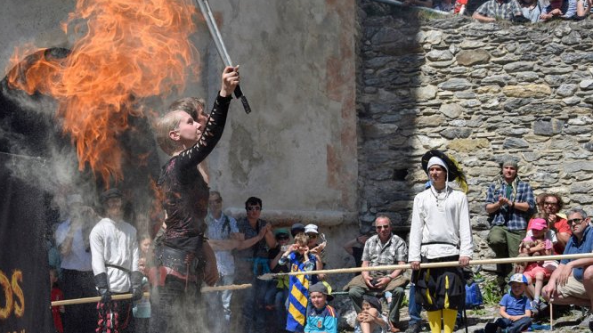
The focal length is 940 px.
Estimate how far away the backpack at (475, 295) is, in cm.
1123.4
